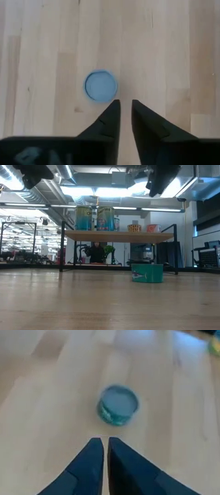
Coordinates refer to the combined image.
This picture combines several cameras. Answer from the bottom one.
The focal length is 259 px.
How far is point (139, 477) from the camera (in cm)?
7.0
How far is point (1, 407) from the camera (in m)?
0.40
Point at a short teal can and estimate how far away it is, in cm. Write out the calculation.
Pixel: (118, 405)
Edges: (101, 394), (132, 416)
Size in the image = √((132 - 101)² + (416 - 394)²) = 38 px
Actual size ≈ 6.3 cm
Depth = focal length × actual size / size in the image = 259 × 6.3 / 38 = 42.9 cm
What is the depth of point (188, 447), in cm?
44.1
